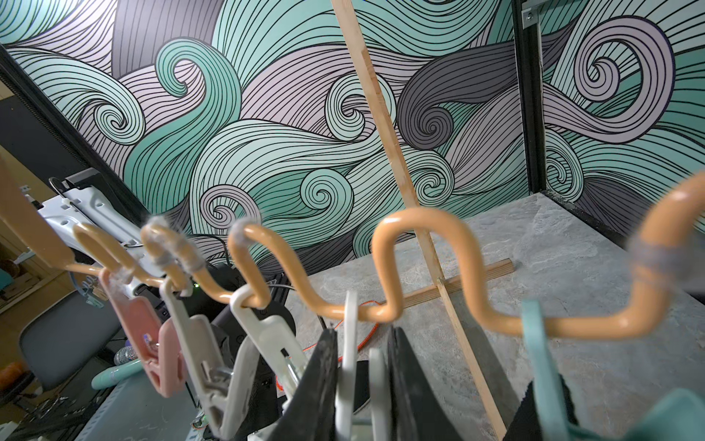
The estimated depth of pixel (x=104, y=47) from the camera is 53.8 centimeters.
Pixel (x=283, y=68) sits 55.3 centimeters from the camera.
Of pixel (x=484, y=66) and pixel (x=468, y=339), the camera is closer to pixel (x=468, y=339).
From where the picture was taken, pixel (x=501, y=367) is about 36.0 centimeters away.
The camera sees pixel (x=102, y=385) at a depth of 68.7 centimeters.
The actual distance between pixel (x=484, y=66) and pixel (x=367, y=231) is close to 46.6 centimeters.
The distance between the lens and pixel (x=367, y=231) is 73.0 centimeters.
